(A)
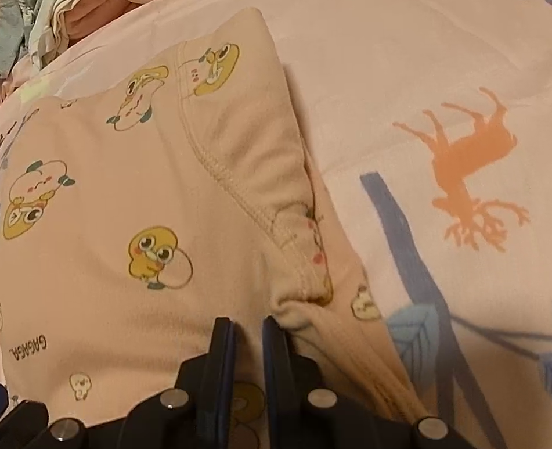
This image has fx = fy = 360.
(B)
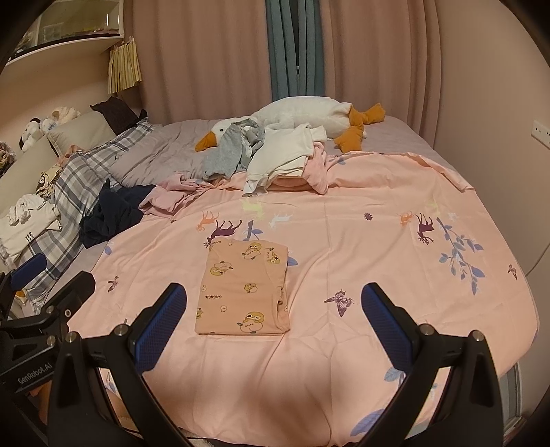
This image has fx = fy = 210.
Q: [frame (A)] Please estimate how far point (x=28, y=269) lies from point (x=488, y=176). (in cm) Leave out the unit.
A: 20
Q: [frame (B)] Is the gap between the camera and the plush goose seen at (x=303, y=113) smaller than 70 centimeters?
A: no
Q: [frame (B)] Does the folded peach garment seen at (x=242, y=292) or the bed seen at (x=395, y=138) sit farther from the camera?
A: bed
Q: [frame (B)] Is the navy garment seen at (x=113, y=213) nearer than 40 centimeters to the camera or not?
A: no
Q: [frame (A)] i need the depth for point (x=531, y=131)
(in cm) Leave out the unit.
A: 12
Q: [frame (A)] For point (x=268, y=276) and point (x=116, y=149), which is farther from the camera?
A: point (x=116, y=149)
